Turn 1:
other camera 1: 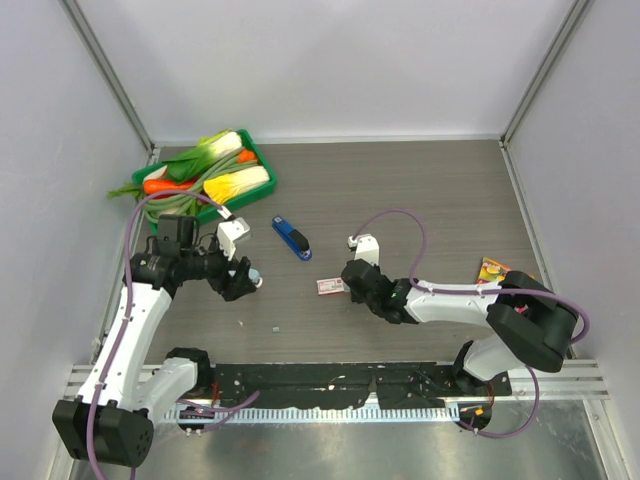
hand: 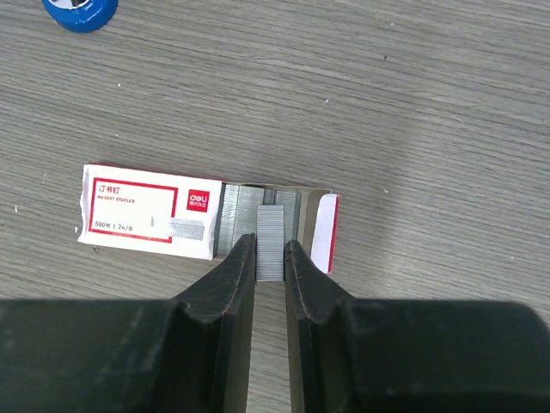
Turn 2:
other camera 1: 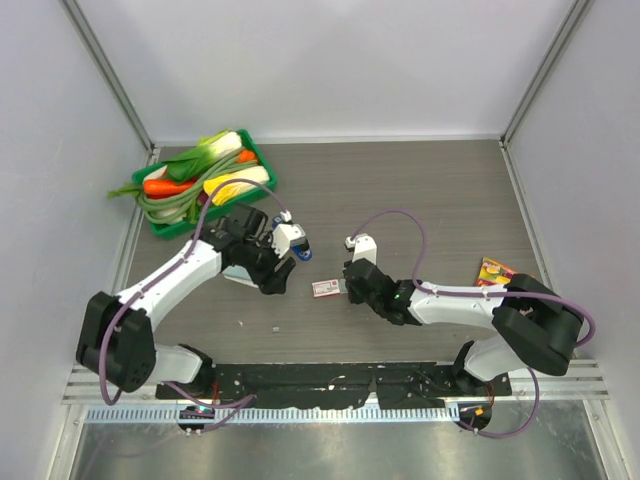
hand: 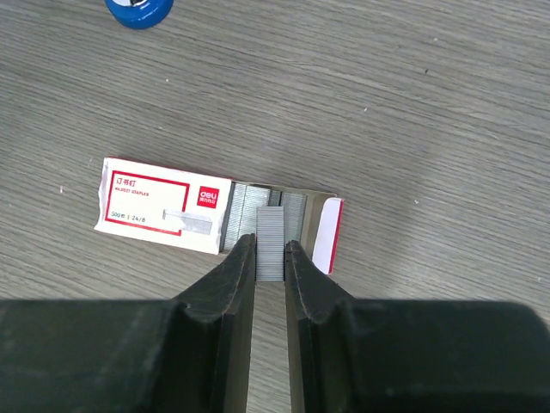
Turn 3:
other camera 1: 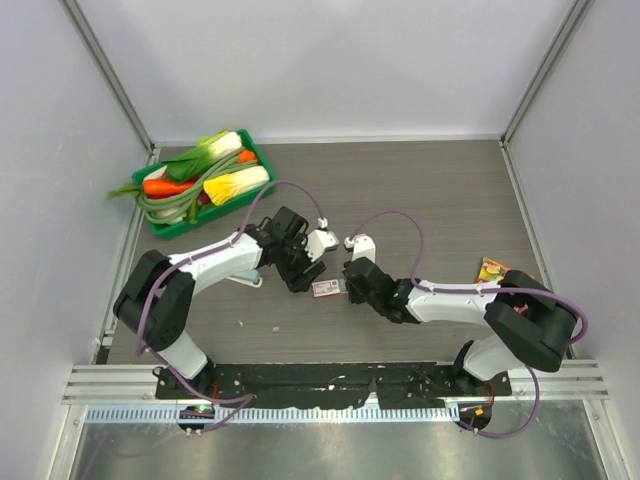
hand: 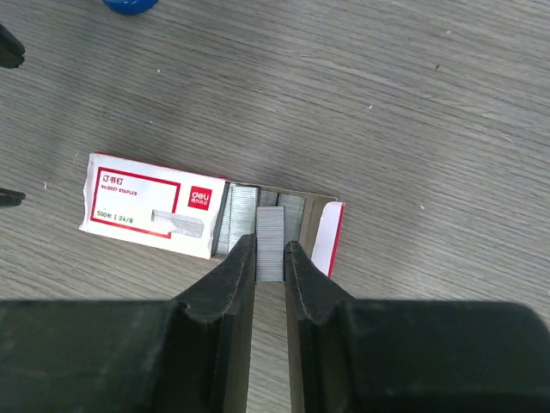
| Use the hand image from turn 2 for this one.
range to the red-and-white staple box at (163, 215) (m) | 0.17 |
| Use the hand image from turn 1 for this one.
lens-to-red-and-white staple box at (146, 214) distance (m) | 0.16 |
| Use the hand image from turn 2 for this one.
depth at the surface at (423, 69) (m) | 0.17 |
